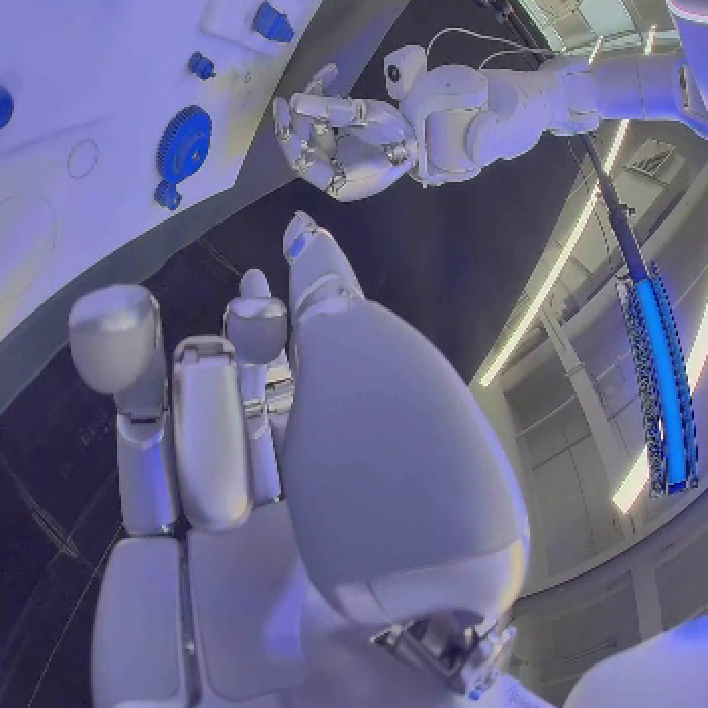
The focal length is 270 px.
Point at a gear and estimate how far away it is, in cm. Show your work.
Position in the image: (181, 142)
Edges: (166, 181), (202, 110)
Apparent size = sqrt((202 - 166)^2 + (181 - 110)^2) = 80 px
Physical size: about 5.8 cm
Depth = focal length * physical size / apparent size = 270 * 5.8 / 80 = 19.6 cm
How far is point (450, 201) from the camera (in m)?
1.04
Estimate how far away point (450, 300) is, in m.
1.16
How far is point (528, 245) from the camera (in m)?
1.10
